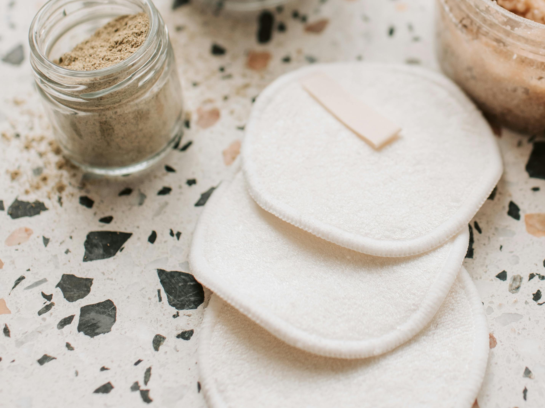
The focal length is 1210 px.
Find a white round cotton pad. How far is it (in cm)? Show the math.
Position in the image: (343, 397)
Edges: (209, 406), (479, 385)
Span in the image = sqrt((479 - 209)**2 + (406 - 385)**2) = 271 px
Physical span ~ 7.2 cm
Depth = focal length * physical span / span in the image = 1210 * 7.2 / 271 = 32.1 cm
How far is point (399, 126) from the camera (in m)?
0.370
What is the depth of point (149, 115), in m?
0.358
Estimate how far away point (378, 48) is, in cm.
40.4
